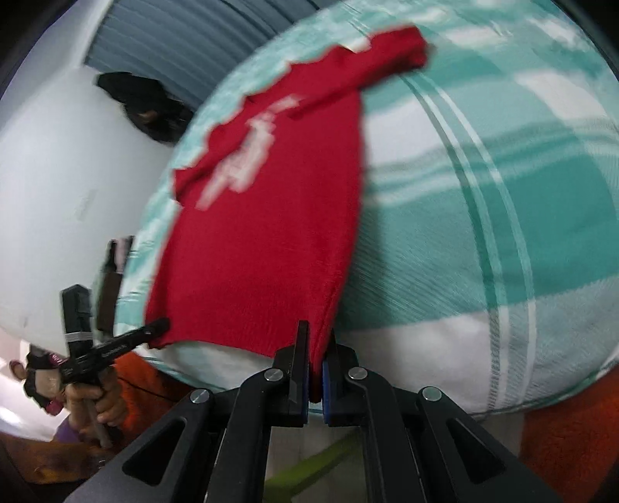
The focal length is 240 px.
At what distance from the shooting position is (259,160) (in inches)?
9.85

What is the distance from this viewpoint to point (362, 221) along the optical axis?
0.137 meters

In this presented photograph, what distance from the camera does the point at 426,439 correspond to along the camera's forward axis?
5.2 cm

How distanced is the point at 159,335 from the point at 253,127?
0.325 m

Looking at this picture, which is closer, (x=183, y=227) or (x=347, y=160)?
(x=347, y=160)

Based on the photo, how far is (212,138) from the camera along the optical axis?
16.87 inches

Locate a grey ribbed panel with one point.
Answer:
(185, 35)

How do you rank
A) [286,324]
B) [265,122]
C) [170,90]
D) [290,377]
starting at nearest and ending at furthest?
[290,377], [286,324], [265,122], [170,90]

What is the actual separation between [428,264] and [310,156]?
0.136 m

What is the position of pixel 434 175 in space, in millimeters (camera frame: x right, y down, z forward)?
(69, -52, 117)

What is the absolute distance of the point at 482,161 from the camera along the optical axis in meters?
0.099

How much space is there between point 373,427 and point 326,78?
353mm

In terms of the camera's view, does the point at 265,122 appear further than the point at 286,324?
Yes

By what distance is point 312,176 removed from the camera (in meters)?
0.176

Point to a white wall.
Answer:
(50, 174)

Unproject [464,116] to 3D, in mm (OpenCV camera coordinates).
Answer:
(103, -102, 114)

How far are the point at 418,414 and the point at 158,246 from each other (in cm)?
53.1

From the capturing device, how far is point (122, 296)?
24.51 inches

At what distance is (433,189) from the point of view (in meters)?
0.115
